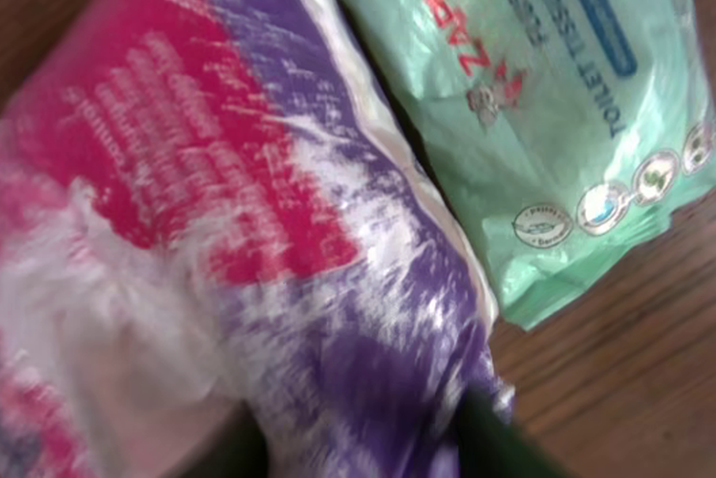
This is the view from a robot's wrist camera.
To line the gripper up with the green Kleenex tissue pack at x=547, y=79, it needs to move 4.3 centimetres to the right.
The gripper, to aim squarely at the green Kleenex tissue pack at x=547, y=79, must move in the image up.
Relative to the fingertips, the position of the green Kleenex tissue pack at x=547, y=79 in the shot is higher.
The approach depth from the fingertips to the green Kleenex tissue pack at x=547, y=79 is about 4.1 centimetres.
